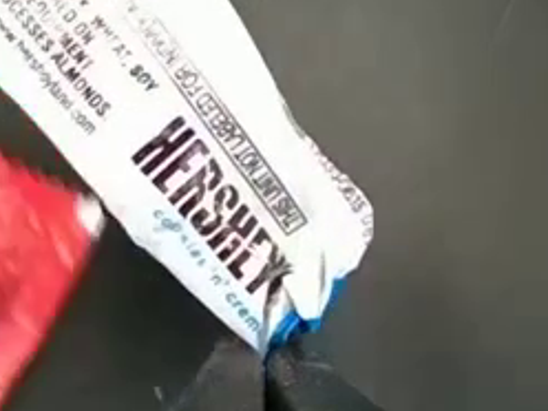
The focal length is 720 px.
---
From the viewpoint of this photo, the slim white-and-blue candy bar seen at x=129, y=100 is 0.094 meters away.
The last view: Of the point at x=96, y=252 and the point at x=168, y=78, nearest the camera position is the point at x=168, y=78.
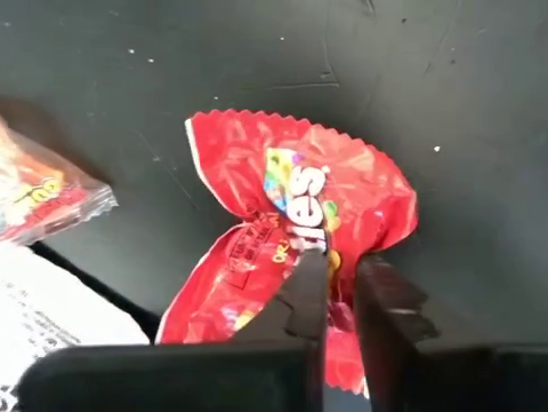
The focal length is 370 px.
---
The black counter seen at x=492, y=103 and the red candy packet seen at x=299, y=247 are 0.067 meters apart.
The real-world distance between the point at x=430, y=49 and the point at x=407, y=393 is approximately 0.085 meters.
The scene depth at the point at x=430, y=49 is 0.096 meters.
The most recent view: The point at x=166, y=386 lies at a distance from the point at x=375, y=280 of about 0.056 meters.
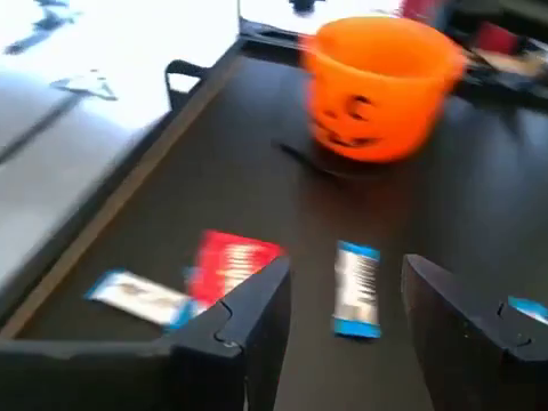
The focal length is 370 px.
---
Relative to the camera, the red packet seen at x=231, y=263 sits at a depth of 0.359 meters.
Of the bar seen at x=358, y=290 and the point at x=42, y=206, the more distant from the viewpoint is the point at x=42, y=206.
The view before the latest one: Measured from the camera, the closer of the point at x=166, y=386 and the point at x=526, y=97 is the point at x=166, y=386.
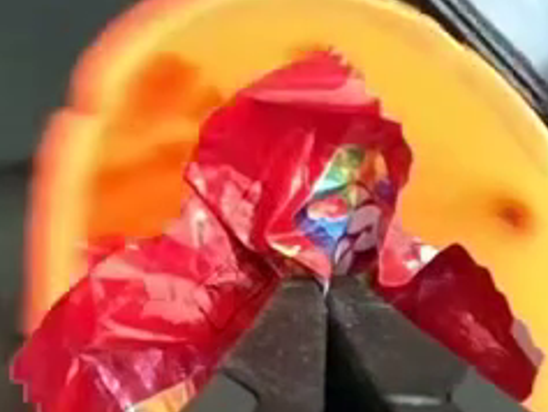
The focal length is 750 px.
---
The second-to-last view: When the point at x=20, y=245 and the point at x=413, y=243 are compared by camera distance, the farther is the point at x=20, y=245.
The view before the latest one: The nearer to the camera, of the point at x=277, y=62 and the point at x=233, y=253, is the point at x=233, y=253.
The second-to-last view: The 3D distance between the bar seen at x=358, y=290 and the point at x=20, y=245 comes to 1.447 meters.
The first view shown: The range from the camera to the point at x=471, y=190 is 0.150 meters.
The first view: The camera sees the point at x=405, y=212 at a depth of 0.148 meters.
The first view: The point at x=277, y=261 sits 0.101 meters from the camera.
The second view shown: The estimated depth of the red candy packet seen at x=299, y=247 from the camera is 0.099 meters.
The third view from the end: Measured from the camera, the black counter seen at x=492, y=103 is 0.098 meters away.
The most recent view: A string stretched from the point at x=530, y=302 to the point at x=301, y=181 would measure 0.170 meters.
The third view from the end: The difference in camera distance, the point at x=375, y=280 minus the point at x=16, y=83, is -0.031 meters.
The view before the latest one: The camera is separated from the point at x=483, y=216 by 0.424 meters.
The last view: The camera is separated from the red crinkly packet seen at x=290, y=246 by 0.107 meters.
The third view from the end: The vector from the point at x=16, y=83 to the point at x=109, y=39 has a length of 0.031 meters.
